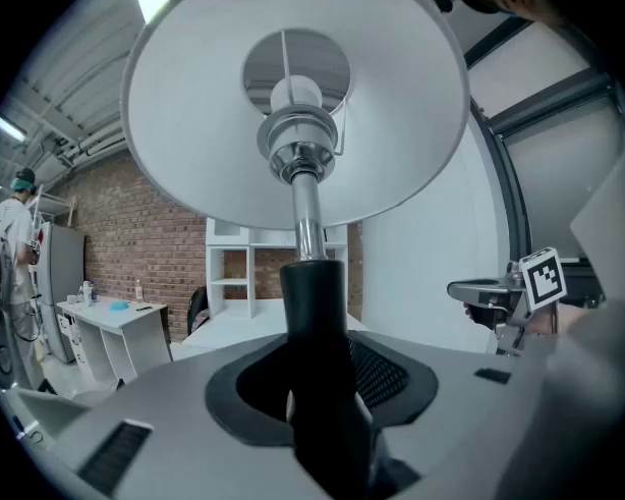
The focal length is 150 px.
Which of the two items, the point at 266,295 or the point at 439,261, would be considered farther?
the point at 266,295

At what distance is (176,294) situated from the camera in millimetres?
1090

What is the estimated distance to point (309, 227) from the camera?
0.088 meters

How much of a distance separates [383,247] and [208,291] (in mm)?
1343

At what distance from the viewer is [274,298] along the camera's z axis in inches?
50.26

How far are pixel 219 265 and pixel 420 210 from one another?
1.455 meters

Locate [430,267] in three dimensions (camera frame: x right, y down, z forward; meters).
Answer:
(0.686, 0.100, 0.763)

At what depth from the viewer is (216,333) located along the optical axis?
710 mm

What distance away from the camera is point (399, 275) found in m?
1.006

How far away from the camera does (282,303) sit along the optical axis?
3.973 ft

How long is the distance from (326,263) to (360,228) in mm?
1500

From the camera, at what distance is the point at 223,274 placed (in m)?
1.182

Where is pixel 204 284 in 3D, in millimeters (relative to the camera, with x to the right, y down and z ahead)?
(-944, 298, 1164)

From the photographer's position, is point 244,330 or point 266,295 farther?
point 266,295

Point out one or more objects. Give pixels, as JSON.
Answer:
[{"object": "shade", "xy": [207, 103]}]

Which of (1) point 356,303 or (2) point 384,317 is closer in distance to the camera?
(2) point 384,317

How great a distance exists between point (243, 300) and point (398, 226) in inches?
52.07

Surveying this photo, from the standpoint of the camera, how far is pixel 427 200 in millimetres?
772
